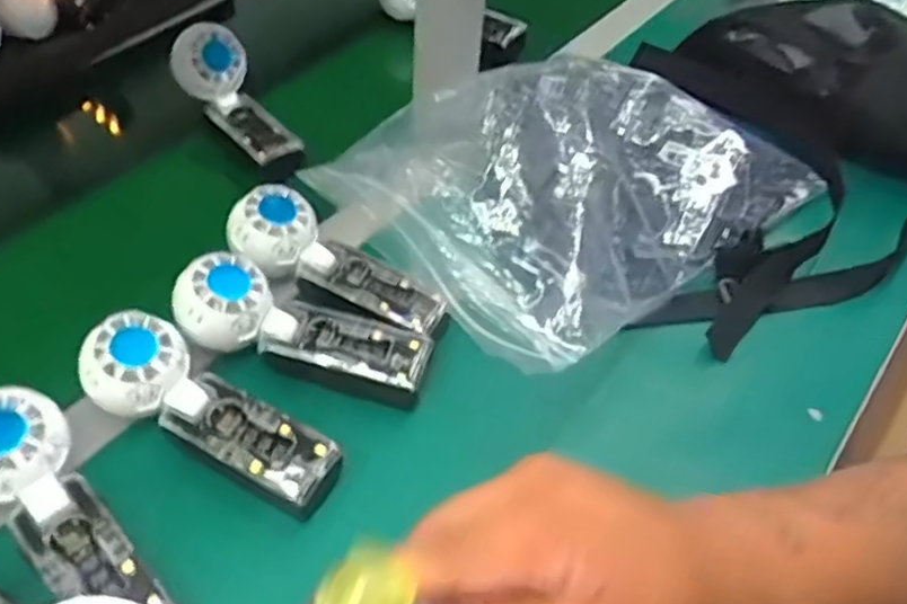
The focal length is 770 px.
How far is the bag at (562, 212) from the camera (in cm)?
57.5
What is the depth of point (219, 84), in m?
0.629
